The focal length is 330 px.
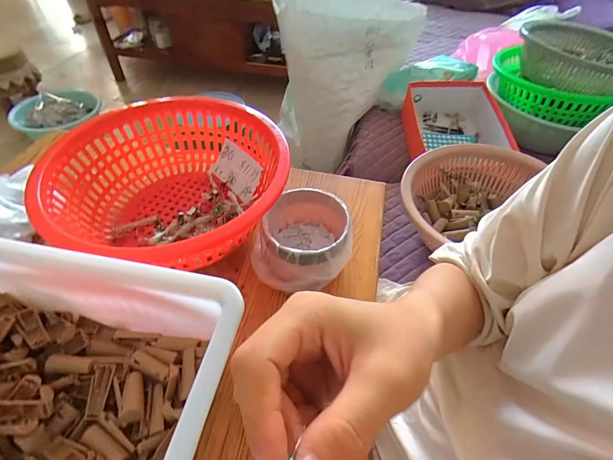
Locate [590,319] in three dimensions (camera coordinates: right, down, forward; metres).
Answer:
(0.160, 0.051, 0.185)

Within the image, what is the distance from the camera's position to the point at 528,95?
0.713 m

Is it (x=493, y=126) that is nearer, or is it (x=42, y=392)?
(x=42, y=392)

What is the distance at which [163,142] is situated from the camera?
57.3 centimetres

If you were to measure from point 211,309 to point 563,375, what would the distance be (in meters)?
0.282

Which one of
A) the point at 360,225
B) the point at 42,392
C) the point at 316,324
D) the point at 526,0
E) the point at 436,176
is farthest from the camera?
the point at 526,0

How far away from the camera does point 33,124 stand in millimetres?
1351

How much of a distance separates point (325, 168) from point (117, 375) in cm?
83.2

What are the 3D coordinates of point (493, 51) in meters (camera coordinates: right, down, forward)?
(0.534, -0.508, 0.940)

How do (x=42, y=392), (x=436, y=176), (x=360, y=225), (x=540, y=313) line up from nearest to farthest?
(x=540, y=313)
(x=42, y=392)
(x=360, y=225)
(x=436, y=176)

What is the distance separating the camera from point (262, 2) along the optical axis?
4.834ft

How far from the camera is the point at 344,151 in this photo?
975mm

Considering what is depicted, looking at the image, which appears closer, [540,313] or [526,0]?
[540,313]

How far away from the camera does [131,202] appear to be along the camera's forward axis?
542 mm

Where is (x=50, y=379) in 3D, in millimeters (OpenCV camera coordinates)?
(-270, 157, 348)

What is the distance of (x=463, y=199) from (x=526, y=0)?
1.293m

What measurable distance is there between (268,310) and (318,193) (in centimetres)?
17.4

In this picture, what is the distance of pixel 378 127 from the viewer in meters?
0.881

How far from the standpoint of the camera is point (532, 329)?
0.227 metres

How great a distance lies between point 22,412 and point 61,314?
10.4 cm

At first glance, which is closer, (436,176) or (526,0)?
(436,176)

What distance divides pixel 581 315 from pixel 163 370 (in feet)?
1.168

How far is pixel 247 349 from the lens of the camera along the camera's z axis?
4.79 inches
